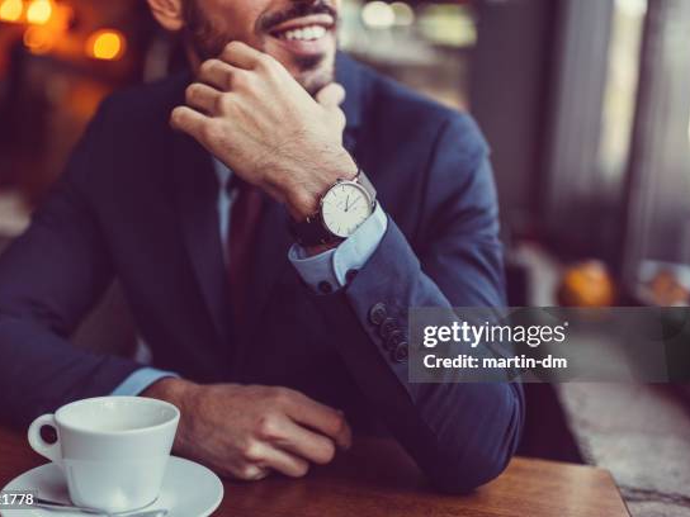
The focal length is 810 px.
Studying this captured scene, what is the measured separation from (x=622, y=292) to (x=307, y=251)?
7.75 ft

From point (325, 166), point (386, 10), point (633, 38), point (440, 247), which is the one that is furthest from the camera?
point (386, 10)

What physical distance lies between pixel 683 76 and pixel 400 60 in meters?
3.22

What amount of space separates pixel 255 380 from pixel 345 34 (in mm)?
5292

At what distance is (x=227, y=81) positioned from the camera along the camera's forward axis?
0.95 m

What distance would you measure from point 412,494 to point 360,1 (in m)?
5.71

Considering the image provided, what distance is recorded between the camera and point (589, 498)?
0.81m

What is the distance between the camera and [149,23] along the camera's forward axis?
4.13 m

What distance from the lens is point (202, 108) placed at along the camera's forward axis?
965 millimetres

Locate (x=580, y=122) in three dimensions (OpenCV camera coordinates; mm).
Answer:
(1563, -906, 5368)

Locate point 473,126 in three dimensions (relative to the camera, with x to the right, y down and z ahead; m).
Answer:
(0.20, -0.21, 1.27)

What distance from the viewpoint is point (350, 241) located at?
843 millimetres

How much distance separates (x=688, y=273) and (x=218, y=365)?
2006mm

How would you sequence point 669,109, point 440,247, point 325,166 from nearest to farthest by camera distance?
point 325,166
point 440,247
point 669,109

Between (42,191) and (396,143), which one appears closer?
(396,143)

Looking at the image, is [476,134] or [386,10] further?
[386,10]

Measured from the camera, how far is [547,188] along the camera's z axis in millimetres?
5797

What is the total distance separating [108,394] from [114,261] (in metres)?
0.37

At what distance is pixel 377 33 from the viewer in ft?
20.6

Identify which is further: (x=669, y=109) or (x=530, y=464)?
(x=669, y=109)

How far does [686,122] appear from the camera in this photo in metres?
3.02

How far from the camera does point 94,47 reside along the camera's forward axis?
707 cm

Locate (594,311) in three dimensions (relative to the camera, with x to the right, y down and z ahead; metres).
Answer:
(0.61, 0.13, 1.98)
